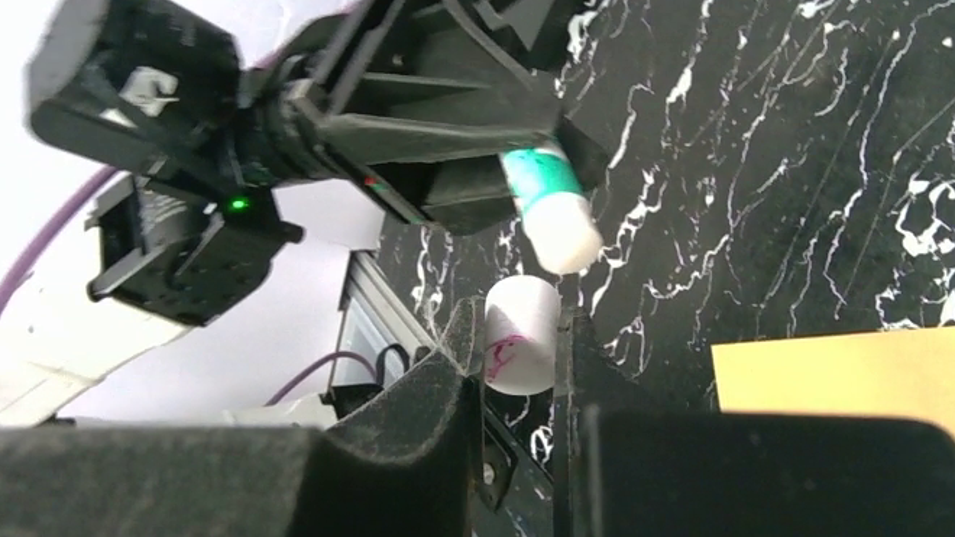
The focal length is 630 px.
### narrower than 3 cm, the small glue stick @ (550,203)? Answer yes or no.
Yes

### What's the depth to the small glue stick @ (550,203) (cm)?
About 17.5 cm

